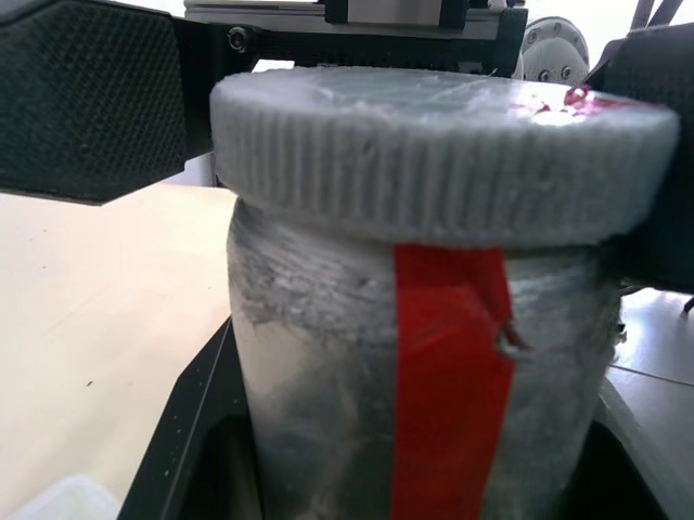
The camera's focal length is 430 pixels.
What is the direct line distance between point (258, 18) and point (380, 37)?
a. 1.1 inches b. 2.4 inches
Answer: a. 1.1 inches
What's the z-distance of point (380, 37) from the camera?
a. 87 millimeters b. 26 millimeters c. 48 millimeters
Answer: a. 87 millimeters
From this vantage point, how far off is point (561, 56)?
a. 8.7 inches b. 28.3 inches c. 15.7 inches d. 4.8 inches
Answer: a. 8.7 inches
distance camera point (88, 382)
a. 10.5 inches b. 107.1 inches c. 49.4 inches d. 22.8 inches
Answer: a. 10.5 inches
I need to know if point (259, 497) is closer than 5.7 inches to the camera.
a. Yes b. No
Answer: a. Yes
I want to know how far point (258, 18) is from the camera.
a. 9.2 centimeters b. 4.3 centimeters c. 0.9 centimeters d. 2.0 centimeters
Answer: a. 9.2 centimeters
